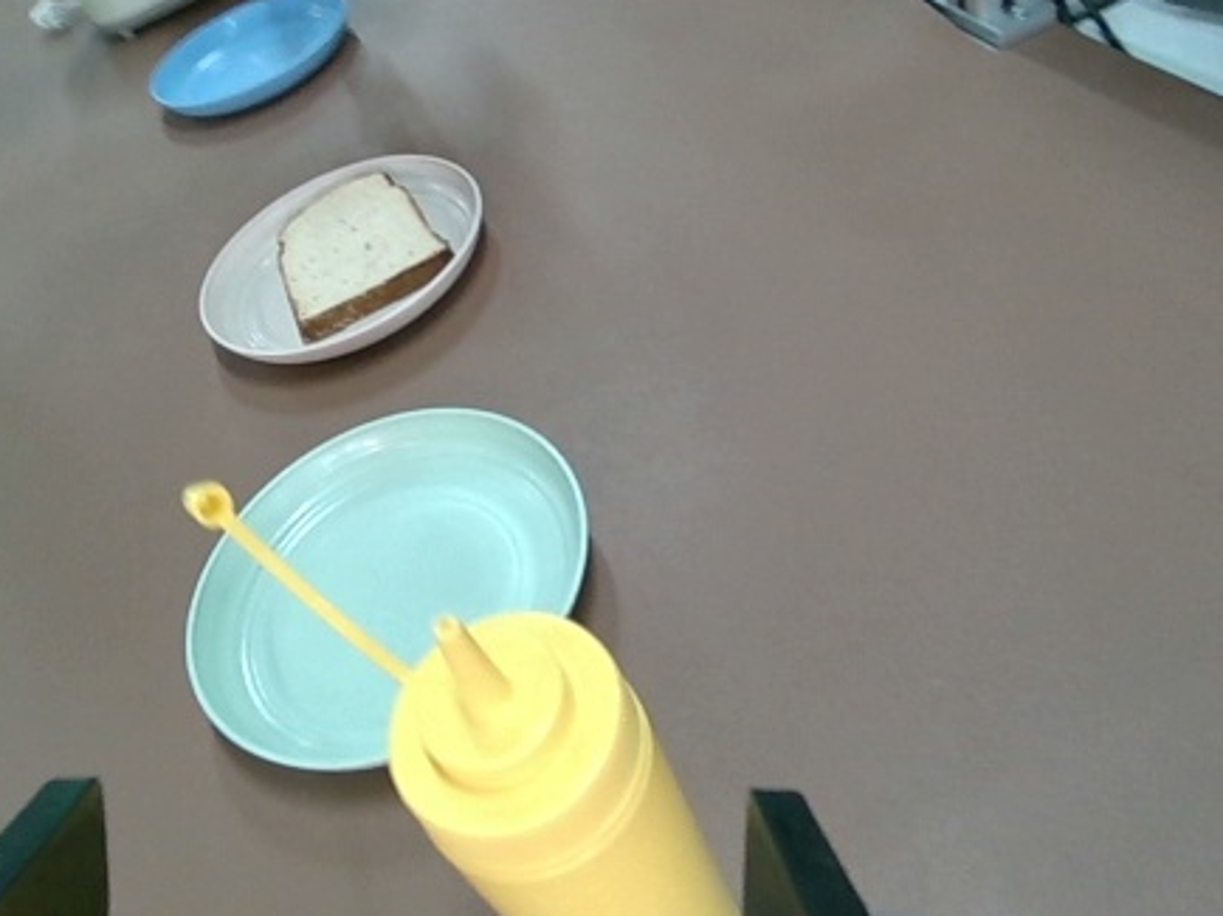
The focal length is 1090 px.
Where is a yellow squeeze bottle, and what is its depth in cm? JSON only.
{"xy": [531, 765], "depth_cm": 24.2}
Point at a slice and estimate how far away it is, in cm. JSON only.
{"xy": [362, 249], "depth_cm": 71.3}
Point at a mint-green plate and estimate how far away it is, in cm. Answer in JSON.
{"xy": [418, 517], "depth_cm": 54.3}
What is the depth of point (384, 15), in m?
1.008
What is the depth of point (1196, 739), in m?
0.365
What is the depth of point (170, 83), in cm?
101.4
